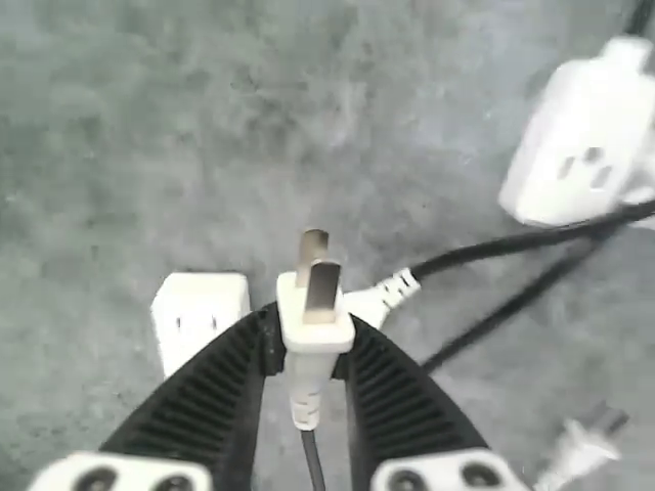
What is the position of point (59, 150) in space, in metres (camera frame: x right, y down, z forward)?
(-0.091, -0.031, 0.152)

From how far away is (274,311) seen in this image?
0.124m

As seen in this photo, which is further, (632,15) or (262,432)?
(262,432)

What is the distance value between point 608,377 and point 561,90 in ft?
0.419

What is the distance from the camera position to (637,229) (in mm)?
172

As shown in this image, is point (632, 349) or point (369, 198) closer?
point (369, 198)

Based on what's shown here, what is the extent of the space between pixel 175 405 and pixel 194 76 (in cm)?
10.2

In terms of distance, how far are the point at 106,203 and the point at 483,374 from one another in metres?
0.159

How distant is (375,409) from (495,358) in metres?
0.111

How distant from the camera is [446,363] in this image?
0.619 ft

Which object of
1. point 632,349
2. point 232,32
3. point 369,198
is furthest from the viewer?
point 632,349

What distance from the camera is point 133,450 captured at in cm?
7.7

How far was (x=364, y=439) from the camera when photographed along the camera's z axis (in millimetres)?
89

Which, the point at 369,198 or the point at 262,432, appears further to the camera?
the point at 262,432

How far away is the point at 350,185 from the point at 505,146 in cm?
5.4

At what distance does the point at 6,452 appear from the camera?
196 millimetres

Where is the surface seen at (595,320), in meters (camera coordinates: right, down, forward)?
(0.103, 0.030, 0.185)

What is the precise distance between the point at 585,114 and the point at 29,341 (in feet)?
0.687

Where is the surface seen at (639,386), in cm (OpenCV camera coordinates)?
(13.0, 6.0, 19.8)

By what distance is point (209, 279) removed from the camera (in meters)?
0.163

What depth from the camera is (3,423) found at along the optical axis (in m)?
0.191

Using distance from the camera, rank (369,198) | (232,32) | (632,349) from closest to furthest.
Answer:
(232,32) → (369,198) → (632,349)

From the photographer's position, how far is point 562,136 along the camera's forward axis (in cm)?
13.8
